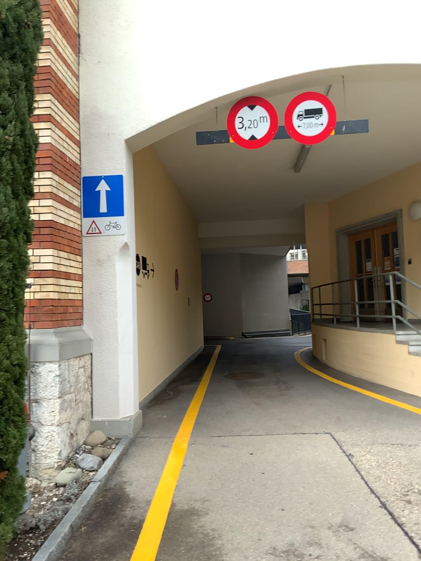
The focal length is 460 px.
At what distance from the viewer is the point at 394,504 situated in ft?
11.1

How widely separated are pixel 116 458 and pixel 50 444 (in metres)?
0.62

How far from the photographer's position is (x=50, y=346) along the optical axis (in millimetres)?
4359

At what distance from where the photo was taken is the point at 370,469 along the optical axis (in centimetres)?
400

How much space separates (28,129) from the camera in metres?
2.76

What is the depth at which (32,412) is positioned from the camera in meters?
4.25

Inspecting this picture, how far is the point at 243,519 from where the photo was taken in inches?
128

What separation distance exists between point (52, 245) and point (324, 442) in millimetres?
3341

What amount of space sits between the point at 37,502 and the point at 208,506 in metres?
1.28

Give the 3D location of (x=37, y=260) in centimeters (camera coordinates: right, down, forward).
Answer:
(-166, -13, 448)

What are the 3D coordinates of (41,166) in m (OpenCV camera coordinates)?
(-1.63, -1.05, 4.52)

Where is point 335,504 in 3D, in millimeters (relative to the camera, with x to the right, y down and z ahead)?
(922, 1683, 3406)

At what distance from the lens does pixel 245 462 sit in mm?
4234

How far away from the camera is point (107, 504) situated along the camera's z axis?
358 cm

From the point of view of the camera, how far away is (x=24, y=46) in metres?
2.74
